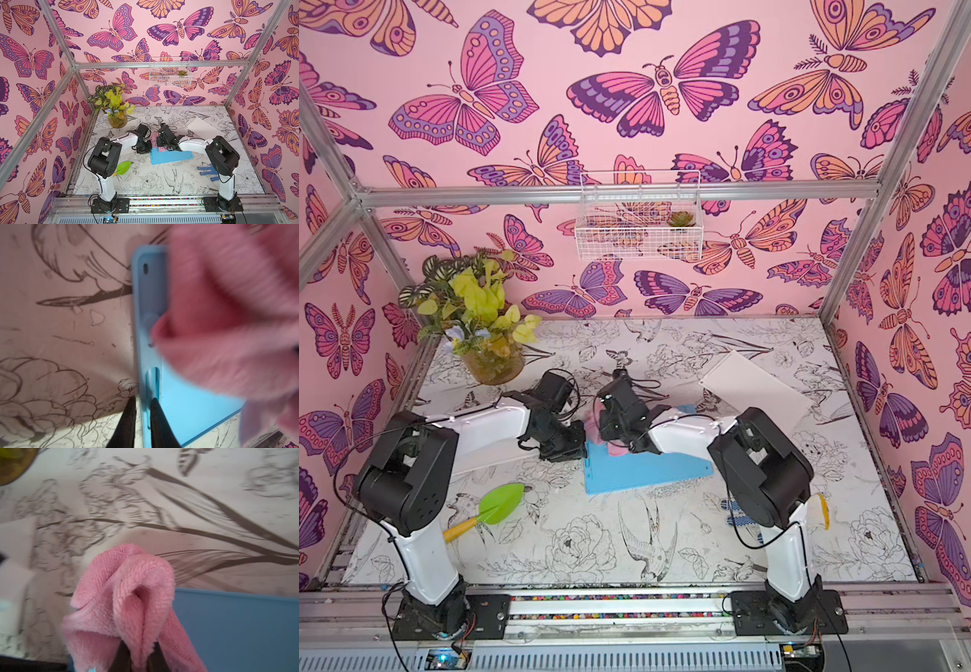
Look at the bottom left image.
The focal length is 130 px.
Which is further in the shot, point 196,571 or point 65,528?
point 65,528

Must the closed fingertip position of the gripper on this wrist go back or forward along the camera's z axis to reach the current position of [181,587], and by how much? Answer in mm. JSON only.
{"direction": "forward", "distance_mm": 38}

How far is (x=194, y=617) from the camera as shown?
0.414 feet

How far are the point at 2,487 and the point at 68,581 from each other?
0.237 m

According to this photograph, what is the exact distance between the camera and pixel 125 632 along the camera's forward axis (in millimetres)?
66

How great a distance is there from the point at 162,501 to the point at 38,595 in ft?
0.651

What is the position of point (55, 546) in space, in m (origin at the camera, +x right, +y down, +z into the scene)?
(-0.134, -0.019, 0.167)

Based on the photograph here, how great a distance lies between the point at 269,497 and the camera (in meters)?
0.138

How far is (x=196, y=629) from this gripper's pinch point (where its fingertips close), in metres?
0.060

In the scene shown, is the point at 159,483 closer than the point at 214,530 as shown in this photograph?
No

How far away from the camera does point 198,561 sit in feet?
0.446

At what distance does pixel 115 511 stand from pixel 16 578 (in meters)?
0.119

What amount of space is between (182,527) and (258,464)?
0.103 meters

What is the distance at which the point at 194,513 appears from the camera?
0.481 ft

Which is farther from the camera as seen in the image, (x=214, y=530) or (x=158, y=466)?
(x=158, y=466)

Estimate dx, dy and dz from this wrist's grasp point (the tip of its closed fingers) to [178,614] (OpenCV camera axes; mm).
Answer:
(36, 1, 33)

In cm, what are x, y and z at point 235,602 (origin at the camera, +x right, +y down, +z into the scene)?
(7.8, 3.6, 12.4)

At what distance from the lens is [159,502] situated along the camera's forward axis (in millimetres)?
156

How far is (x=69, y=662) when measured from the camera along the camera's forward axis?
0.133m

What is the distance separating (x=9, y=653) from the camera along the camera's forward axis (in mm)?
147

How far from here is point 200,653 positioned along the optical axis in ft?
0.393

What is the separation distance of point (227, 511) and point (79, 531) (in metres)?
0.181

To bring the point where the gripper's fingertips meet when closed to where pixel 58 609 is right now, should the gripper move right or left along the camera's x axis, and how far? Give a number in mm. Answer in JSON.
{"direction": "left", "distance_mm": 107}

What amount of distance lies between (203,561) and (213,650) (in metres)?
0.077

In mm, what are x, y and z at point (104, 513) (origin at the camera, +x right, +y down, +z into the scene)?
(-61, -59, 165)
